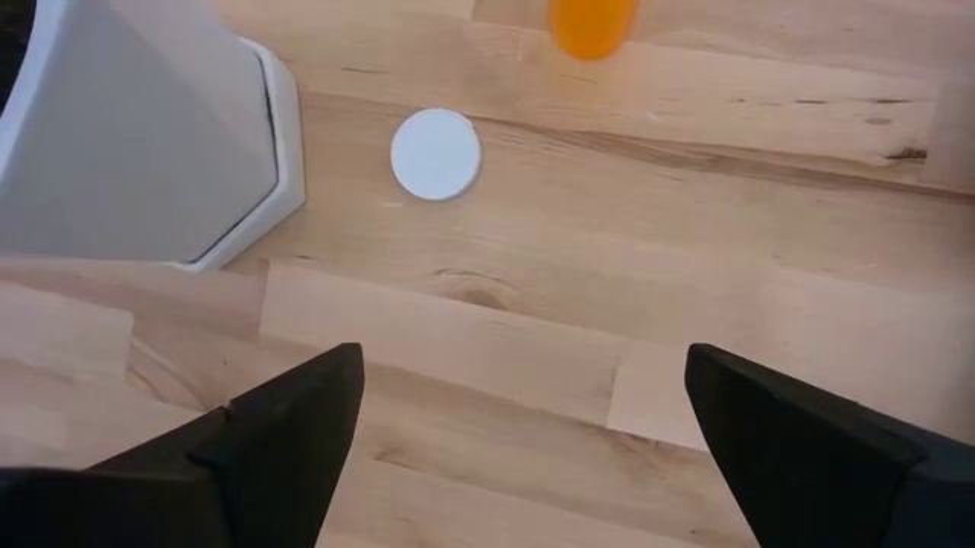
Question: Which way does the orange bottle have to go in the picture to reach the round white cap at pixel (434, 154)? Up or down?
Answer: Down

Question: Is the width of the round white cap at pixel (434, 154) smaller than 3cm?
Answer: No

